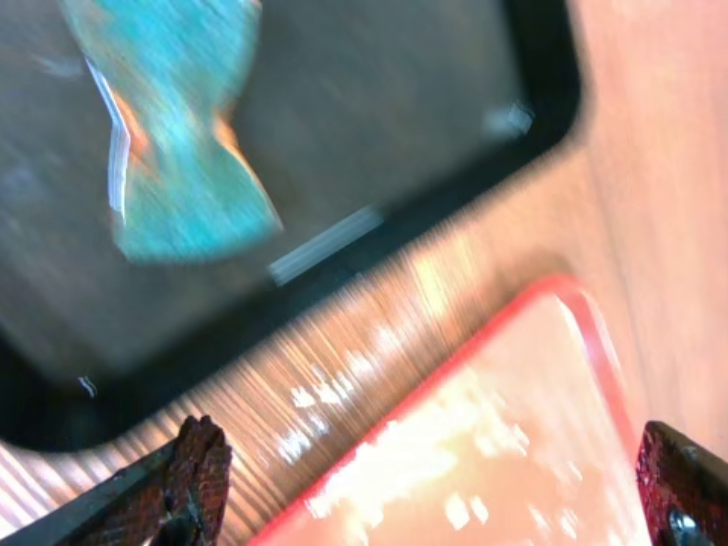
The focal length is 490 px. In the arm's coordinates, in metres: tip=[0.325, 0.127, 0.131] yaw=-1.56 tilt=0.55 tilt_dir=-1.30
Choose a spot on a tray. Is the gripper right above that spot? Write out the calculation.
Tray: at (410, 97)
Where the gripper would land: (261, 258)
Gap right in the image: about 0.074 m
Gap up in the image: about 0.068 m
Image right, in the arm's axes = (cos(yaw), sin(yaw)) = (cos(-1.56), sin(-1.56)) = (0.011, -1.000)
Image up, in the arm's axes = (-sin(yaw), cos(yaw)) = (1.000, 0.011)
Move = gap right * image right + gap up * image up = 0.074 * (0.011, -1.000) + 0.068 * (1.000, 0.011) = (0.069, -0.073) m
Target = tip + move = (0.325, 0.127) + (0.069, -0.073) = (0.394, 0.054) m
Distance to move = sqrt(0.069^2 + (-0.073)^2) = 0.100 m
Lined up (within 0.02 m)? 0.100 >= 0.02, so no
